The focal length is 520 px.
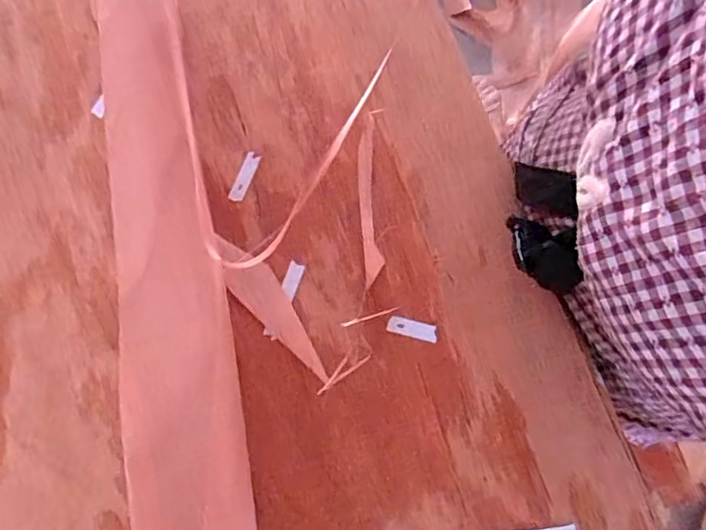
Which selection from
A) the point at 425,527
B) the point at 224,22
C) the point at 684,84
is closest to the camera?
the point at 684,84

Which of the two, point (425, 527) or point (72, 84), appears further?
point (72, 84)

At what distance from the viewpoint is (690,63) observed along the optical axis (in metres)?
0.222

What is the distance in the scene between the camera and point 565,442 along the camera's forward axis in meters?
0.427

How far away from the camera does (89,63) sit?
1.672 ft

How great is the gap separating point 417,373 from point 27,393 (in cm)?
33.1

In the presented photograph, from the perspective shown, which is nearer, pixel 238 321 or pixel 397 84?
pixel 238 321

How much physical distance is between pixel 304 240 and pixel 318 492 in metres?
0.211

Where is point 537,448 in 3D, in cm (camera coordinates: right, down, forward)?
(14.8, 14.8, 42.3)

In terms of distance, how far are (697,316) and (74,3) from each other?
588 millimetres

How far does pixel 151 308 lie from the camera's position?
1.421 ft

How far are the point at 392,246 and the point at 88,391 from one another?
28.7 centimetres

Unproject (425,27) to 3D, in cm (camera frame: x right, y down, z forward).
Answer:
(7.1, -23.4, 51.3)

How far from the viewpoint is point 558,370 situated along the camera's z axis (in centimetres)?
44.2

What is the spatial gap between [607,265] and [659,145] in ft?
0.210

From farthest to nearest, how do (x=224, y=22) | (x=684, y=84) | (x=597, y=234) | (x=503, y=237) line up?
1. (x=224, y=22)
2. (x=503, y=237)
3. (x=597, y=234)
4. (x=684, y=84)

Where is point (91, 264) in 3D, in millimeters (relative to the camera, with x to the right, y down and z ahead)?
(-234, 0, 460)

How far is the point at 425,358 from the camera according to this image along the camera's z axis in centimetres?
44.0

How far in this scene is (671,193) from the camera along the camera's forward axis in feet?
0.731

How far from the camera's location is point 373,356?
1.442 ft

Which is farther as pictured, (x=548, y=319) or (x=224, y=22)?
(x=224, y=22)

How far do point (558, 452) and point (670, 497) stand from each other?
86.8 centimetres

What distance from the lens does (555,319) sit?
1.469 feet
